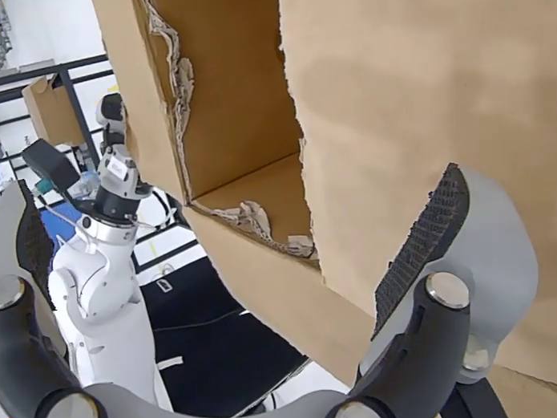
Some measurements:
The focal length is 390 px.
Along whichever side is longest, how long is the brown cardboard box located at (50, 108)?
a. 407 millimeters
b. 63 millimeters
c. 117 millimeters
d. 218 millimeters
d.
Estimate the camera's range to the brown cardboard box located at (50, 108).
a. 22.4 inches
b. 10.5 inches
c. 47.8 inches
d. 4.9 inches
c.
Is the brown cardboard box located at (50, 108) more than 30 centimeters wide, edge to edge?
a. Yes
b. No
b.
